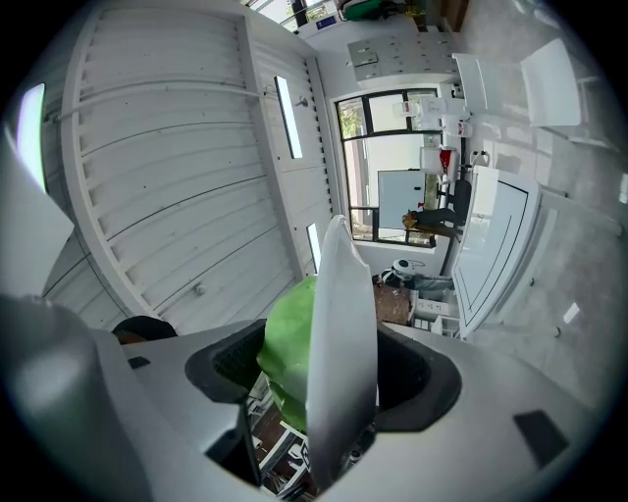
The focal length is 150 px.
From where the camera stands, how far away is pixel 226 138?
1267 millimetres

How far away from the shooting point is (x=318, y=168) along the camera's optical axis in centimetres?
288.8

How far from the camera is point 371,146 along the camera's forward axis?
275.4cm

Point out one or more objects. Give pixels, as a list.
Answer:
- vegetable (287,338)
- plate (338,333)

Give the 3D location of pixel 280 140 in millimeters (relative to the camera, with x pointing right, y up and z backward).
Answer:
(-517, 1661, -1913)

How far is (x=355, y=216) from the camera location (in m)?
3.875

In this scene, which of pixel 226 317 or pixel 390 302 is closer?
pixel 226 317

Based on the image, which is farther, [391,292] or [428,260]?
[391,292]

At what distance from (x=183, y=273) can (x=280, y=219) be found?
4.557 ft

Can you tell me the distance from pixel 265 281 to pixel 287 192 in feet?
4.593

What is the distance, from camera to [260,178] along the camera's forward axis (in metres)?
1.768

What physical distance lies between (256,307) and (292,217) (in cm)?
151.3

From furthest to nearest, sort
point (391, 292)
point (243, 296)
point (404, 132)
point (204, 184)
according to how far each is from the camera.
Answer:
point (391, 292), point (404, 132), point (243, 296), point (204, 184)

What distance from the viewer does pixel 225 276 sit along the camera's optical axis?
1.532 m

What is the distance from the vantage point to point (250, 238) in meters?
1.783

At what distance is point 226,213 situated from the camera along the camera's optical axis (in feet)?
4.785

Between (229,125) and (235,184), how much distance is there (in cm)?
72.4

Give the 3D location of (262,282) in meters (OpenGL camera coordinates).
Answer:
(-0.739, -0.460, -2.023)
